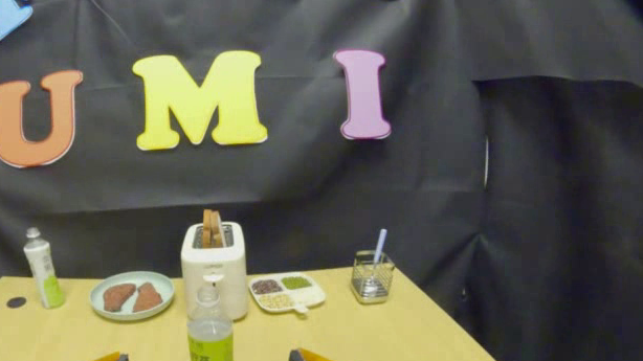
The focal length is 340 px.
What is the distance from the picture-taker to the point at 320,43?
0.892 m

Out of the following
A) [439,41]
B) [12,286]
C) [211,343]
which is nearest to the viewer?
[211,343]

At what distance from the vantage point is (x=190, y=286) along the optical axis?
53.9 cm

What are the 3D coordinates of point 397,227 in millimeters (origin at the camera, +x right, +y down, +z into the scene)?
(235, 152, 999)

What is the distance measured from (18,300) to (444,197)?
1.226 metres

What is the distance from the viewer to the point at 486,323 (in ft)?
3.067

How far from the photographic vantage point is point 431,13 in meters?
0.979

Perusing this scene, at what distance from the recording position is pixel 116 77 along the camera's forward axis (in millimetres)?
733

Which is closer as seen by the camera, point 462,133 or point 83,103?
point 83,103

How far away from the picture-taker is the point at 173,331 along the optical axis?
1.703 ft

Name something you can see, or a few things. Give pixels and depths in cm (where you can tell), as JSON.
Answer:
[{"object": "white toaster", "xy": [214, 267], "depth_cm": 54.1}, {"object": "divided snack tray", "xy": [285, 291], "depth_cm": 68.0}, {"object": "mesh holder", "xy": [372, 275]}, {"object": "clear bottle", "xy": [211, 341]}]

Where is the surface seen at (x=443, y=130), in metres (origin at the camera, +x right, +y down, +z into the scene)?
(0.394, -0.186, 1.003)

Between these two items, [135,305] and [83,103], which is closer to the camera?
[135,305]

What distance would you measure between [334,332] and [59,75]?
0.987 metres

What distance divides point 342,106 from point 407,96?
0.225 metres

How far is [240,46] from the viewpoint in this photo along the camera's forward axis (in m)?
0.826

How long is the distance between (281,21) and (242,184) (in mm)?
545

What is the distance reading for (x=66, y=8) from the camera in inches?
25.38
